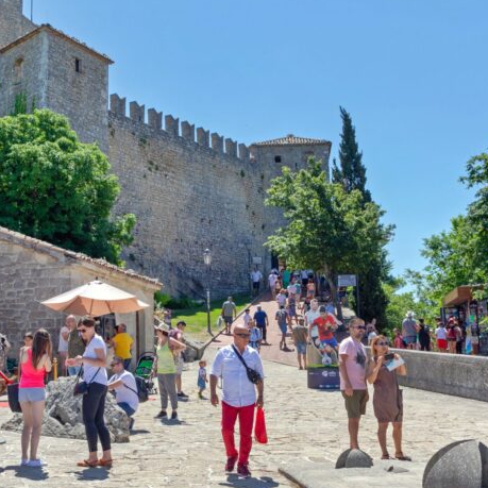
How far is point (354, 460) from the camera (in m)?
7.102
